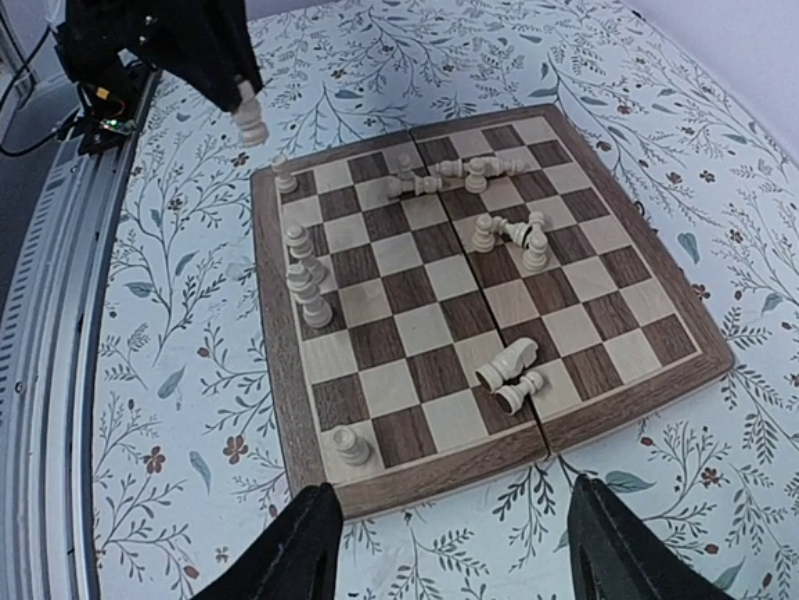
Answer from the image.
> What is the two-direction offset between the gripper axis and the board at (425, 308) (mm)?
Left: 12 mm and down: 64 mm.
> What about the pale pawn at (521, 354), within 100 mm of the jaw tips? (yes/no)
No.
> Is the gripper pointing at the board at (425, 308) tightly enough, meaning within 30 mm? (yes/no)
No.
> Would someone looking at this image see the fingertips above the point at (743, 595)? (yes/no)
Yes.
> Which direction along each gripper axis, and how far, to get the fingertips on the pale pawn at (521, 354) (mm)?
Right: 42 mm, down: 69 mm and forward: 151 mm.
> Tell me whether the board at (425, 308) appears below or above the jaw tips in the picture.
Above.
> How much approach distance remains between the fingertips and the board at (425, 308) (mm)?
195 mm.
